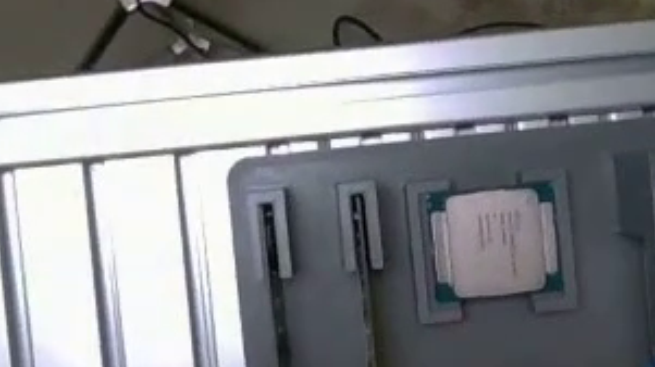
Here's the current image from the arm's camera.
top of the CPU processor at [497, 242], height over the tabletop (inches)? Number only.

0.9

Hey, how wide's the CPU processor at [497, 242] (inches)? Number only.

2.0

